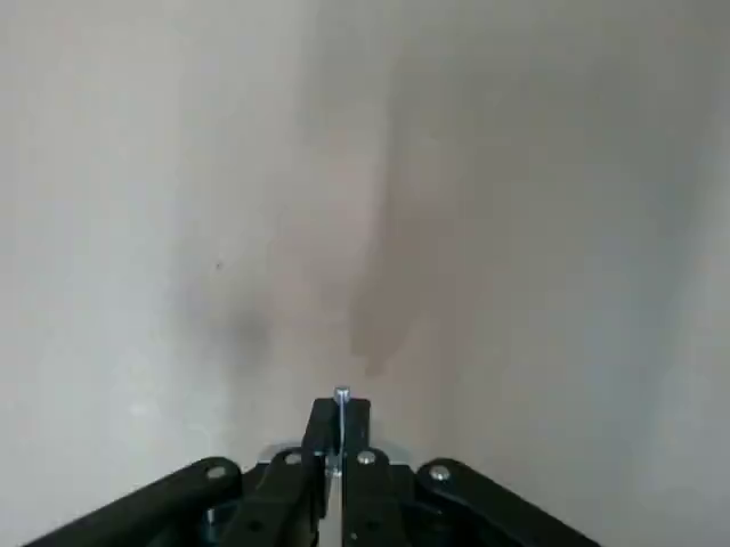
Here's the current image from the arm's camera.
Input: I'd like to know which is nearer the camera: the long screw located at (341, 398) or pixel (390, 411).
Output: The long screw located at (341, 398).
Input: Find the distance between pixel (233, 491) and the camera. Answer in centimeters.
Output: Roughly 10.1 centimetres.
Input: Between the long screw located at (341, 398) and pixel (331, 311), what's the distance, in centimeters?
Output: Roughly 6.4 centimetres.
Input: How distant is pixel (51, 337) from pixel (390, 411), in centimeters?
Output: Roughly 16.3 centimetres.
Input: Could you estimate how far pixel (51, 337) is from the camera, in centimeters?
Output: Roughly 20.3 centimetres.
